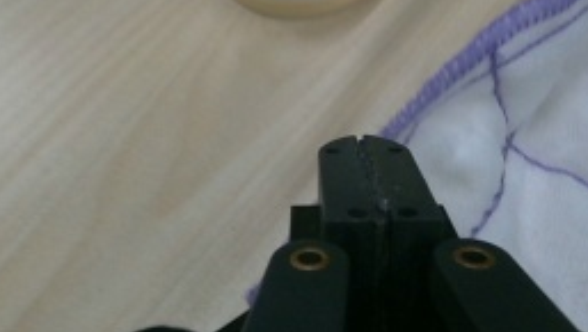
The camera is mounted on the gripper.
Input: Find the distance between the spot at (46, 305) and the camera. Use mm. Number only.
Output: 143
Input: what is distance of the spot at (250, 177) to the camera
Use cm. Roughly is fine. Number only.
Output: 15
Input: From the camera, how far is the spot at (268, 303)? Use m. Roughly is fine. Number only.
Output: 0.06
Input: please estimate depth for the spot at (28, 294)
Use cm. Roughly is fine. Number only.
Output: 14
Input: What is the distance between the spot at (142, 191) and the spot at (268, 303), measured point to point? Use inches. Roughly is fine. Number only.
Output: 4
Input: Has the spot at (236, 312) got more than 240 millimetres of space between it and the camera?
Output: no
